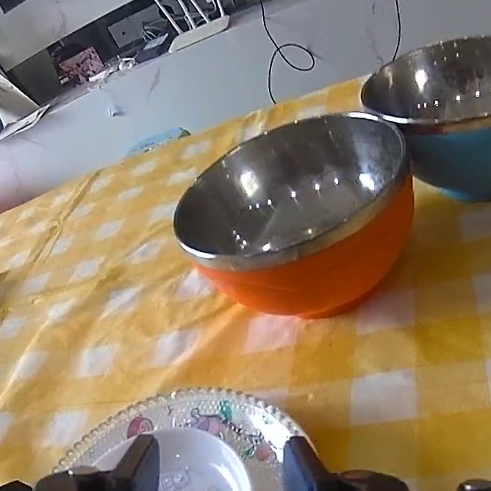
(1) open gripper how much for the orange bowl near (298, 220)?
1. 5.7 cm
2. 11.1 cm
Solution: 2.
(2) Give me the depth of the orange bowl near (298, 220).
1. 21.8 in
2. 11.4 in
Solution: 2.
